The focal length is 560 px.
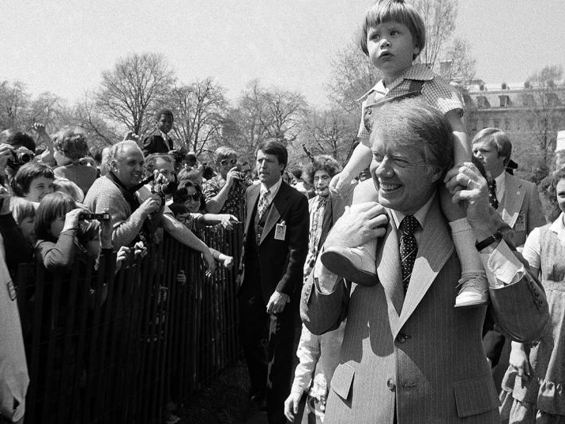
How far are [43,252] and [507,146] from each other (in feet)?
11.9

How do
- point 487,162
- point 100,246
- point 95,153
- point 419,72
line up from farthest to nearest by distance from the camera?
1. point 95,153
2. point 487,162
3. point 100,246
4. point 419,72

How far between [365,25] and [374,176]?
93 centimetres

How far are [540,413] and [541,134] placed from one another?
58.9 m

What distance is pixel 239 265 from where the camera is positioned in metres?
6.45

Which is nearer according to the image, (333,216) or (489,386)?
(489,386)

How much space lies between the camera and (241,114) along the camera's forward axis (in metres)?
52.2

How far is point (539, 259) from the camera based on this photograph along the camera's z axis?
3967mm

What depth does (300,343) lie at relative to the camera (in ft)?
8.18

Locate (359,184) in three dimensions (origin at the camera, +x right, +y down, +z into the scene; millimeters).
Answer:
(328, -117, 2361)

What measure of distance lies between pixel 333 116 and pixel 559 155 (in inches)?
598

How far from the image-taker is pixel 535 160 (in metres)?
56.1

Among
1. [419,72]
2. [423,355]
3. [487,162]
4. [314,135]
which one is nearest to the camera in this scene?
[423,355]

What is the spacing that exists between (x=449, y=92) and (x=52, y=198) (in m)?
2.49

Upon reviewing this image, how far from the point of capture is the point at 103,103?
1811 inches

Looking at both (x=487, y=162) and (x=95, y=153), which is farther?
(x=95, y=153)

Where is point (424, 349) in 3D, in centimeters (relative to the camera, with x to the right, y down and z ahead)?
(49, 47, 191)

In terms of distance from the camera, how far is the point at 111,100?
4610 centimetres

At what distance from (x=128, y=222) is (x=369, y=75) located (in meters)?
29.0

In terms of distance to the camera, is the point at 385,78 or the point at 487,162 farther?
the point at 487,162

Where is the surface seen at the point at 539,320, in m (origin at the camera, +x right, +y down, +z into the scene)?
(0.88, 0.37, 1.88)

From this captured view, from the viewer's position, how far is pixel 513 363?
3806 millimetres

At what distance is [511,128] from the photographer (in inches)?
2422
